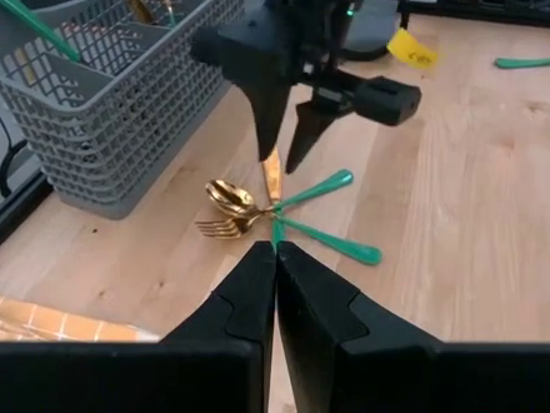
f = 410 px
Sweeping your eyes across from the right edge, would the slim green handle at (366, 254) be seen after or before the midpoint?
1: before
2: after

1

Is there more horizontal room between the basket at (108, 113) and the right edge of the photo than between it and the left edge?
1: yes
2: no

1

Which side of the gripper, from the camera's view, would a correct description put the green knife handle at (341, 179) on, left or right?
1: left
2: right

2

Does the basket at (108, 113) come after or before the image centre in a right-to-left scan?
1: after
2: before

1

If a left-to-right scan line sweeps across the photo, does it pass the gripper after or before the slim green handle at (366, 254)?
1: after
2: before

2

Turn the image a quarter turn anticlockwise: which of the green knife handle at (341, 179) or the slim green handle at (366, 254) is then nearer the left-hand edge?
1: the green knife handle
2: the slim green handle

1

